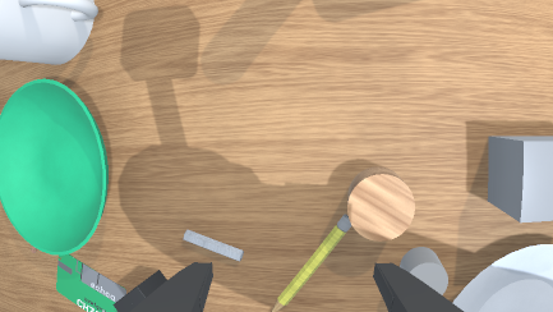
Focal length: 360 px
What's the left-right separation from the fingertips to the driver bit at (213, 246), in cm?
left 5.2 cm
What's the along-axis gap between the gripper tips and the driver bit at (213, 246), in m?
approx. 0.102 m
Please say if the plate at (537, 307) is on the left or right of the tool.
right
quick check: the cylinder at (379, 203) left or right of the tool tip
right
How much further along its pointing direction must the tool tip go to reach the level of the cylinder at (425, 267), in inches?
approx. 2.0 in
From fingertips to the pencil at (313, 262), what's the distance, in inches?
approx. 3.9 in
